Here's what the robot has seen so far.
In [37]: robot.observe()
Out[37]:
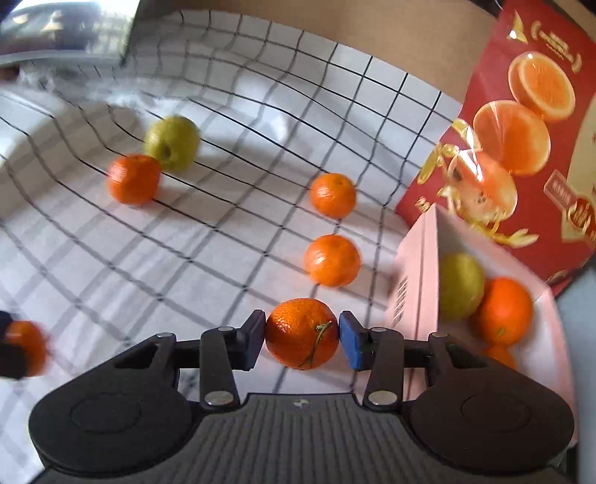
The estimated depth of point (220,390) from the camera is 6.0 centimeters.
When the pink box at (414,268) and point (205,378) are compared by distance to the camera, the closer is point (205,378).
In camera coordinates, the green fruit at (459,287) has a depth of 19.8 centimeters.
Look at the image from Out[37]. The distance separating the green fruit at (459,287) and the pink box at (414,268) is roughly 4.4 centimeters.
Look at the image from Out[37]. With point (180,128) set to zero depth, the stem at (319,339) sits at -10.2 centimeters.
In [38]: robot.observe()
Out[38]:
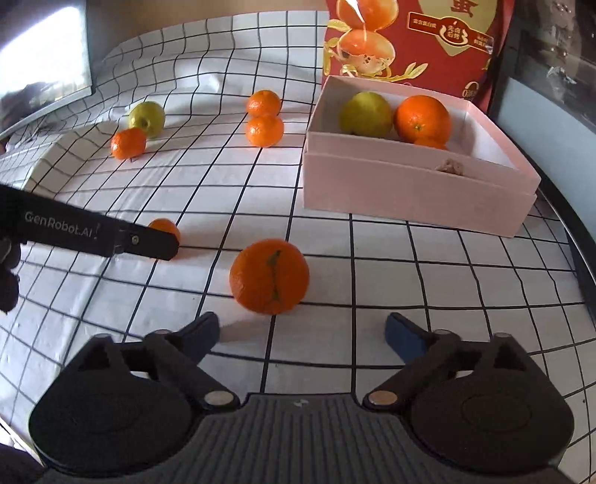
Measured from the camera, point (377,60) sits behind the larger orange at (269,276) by 14.9 centimeters.
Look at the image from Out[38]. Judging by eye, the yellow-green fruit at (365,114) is 26.3 centimeters from the camera.
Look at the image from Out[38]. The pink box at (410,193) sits 19.5 centimeters from the camera.
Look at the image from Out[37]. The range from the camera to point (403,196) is 32.1 centimeters.
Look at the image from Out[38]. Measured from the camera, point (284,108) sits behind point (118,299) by 22.4 centimeters.
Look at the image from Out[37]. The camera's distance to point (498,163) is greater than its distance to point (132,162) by 2.8 centimeters.
